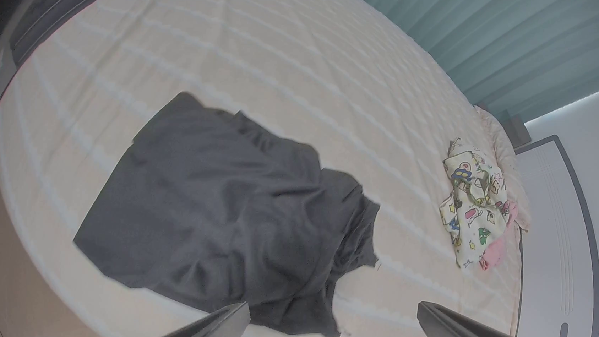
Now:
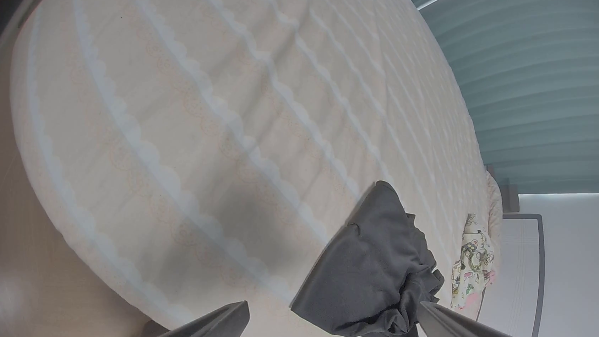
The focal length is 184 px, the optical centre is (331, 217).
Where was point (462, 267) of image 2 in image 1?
[458, 204]
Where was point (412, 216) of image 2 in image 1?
[250, 117]
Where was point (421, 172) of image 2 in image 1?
[300, 81]
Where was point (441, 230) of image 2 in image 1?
[380, 150]
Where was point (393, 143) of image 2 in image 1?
[229, 64]
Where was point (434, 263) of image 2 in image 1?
[354, 188]
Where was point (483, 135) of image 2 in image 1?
[457, 72]
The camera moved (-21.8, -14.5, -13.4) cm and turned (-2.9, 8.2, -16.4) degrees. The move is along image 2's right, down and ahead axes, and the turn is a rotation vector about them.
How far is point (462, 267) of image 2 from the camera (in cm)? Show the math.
In image 1: (458, 204)
Lens distortion: too large to triangulate
Depth ~ 54.1 cm
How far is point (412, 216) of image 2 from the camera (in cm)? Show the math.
In image 1: (250, 117)
Lens distortion: too large to triangulate
Depth ~ 29.9 cm
